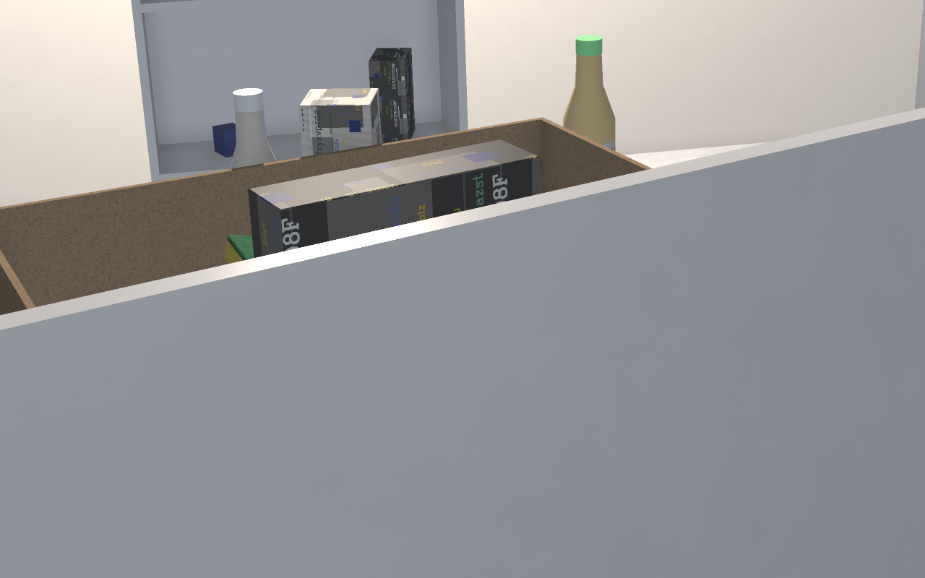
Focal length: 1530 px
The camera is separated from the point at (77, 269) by 146 centimeters.
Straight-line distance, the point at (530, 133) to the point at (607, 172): 14 centimeters.
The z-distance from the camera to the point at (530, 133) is 163 centimeters.
